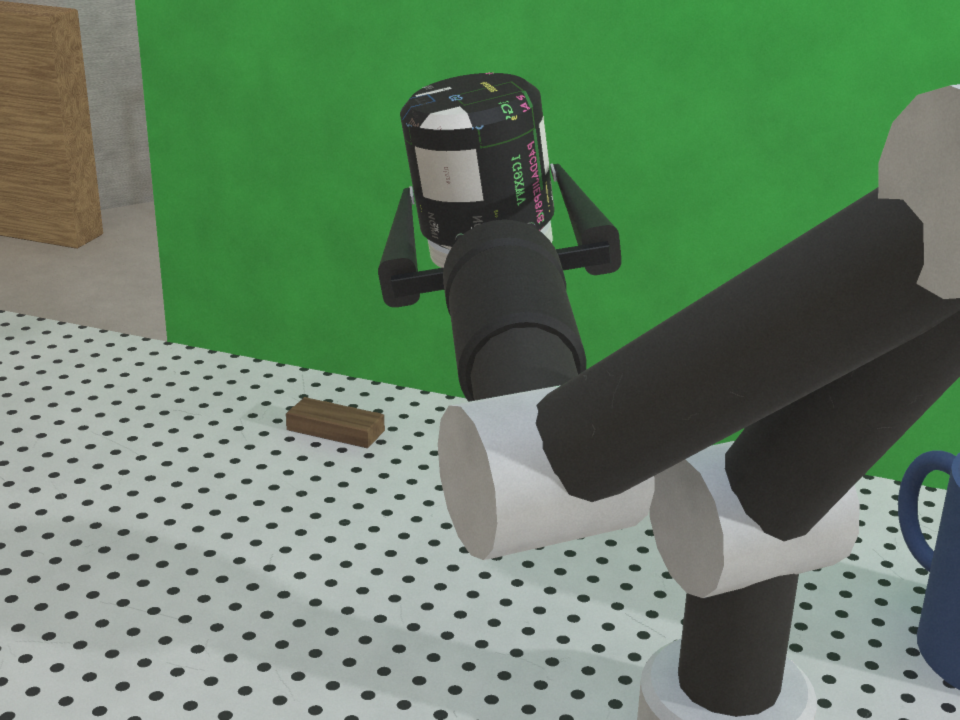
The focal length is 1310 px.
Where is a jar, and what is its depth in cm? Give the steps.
Pixel: (477, 156)
Opposite edges: (411, 178), (547, 154)
Size in the image = √((547 − 411)² + (178 − 154)²) = 138 px
Real size ≈ 7.7 cm
Depth = focal length × real size / size in the image = 1310 × 7.7 / 138 = 73.1 cm
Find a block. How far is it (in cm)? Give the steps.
Pixel: (335, 422)
Opposite edges: (288, 412), (382, 432)
Size in the image = √((382 − 288)² + (432 − 412)²) = 96 px
Real size ≈ 6.1 cm
Depth = focal length × real size / size in the image = 1310 × 6.1 / 96 = 83.2 cm
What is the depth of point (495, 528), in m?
0.456
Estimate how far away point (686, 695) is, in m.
0.560
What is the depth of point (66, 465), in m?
0.787
